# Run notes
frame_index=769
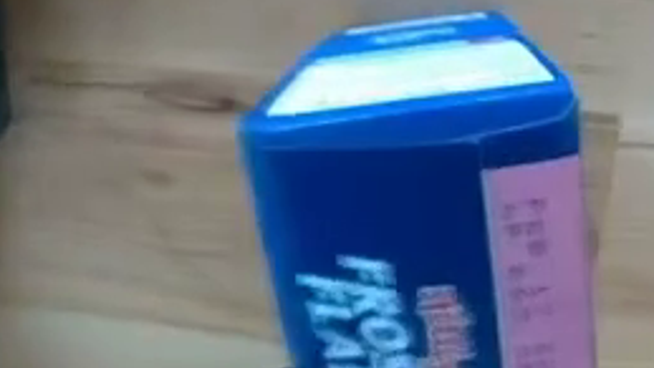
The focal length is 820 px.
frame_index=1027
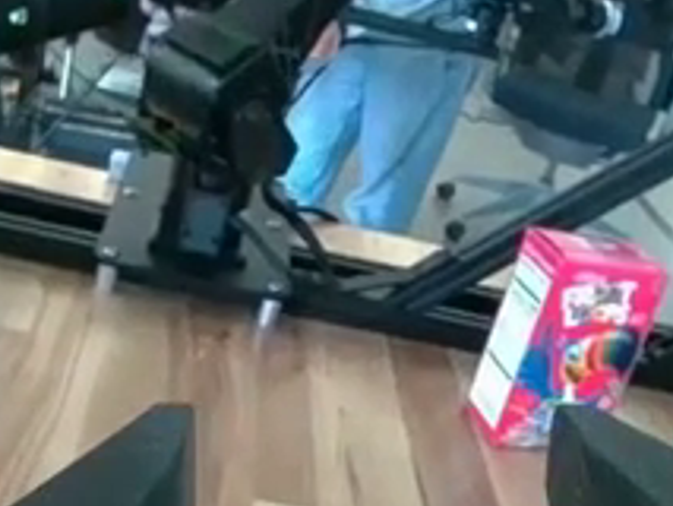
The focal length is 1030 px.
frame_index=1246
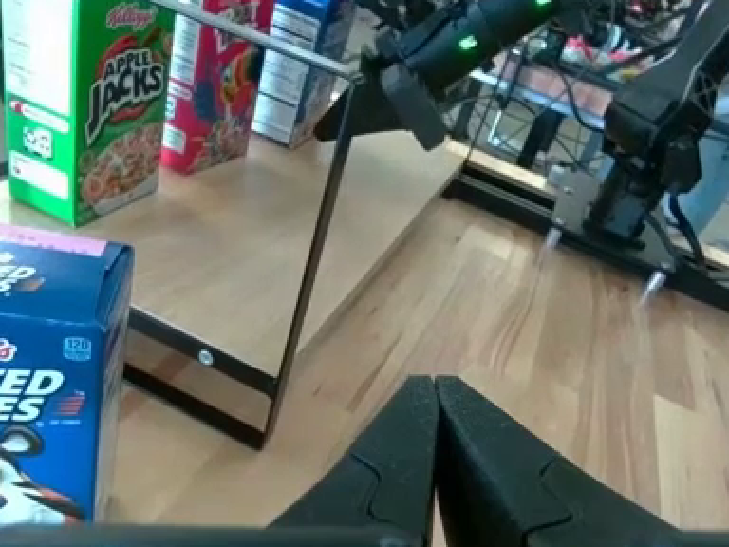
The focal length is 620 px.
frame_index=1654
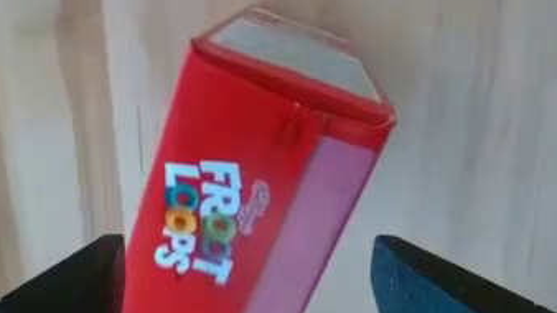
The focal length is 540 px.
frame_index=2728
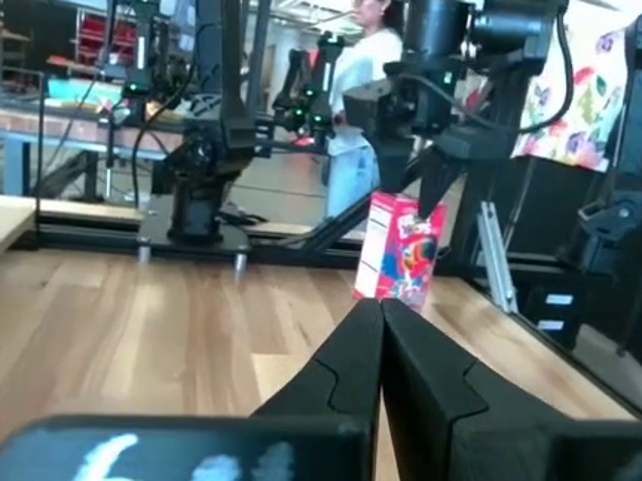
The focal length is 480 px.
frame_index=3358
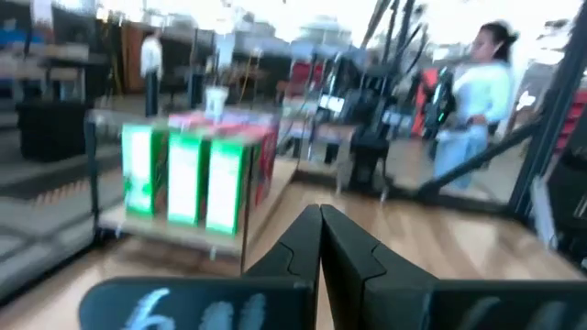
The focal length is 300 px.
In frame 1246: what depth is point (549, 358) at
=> Around 43.2 cm
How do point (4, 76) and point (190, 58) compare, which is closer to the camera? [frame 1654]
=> Point (190, 58)
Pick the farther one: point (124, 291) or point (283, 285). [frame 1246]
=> Point (283, 285)
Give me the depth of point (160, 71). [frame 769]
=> Around 22.7 cm
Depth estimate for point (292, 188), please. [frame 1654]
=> Around 10.5 cm
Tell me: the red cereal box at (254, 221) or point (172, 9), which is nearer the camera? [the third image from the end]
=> The red cereal box at (254, 221)
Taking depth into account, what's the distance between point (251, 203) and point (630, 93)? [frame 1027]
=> Around 282.6 cm
